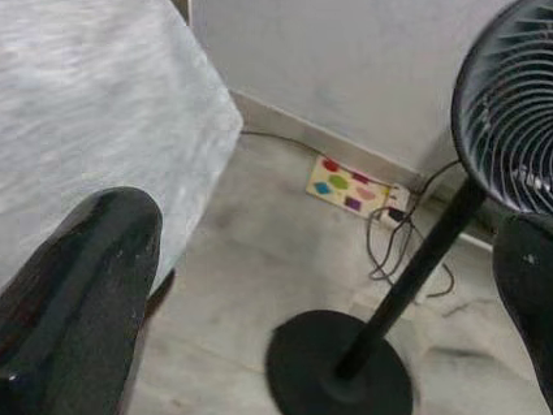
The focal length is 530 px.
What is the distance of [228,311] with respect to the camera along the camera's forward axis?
1025mm

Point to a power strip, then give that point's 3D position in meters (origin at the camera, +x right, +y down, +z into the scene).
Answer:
(396, 200), at (0.329, -0.017, 1.444)

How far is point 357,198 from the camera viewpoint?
1421 mm

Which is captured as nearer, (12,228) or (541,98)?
(12,228)

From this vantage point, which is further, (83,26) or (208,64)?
(208,64)

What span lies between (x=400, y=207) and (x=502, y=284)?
136.5cm

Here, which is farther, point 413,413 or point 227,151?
point 413,413

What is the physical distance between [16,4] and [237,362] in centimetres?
83.4

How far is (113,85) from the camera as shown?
222 millimetres

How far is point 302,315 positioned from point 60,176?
889 mm

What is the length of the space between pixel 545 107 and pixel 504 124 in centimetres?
4.3

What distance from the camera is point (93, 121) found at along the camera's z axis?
0.211m

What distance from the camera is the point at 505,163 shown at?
558 millimetres

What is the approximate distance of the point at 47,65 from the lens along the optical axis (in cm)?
20.0

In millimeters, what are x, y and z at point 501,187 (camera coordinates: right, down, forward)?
(244, -21, 564)

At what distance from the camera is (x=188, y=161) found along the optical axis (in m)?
0.275

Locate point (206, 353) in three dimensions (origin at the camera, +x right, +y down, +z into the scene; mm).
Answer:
(-123, 258, 951)

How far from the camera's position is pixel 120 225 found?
0.085 metres
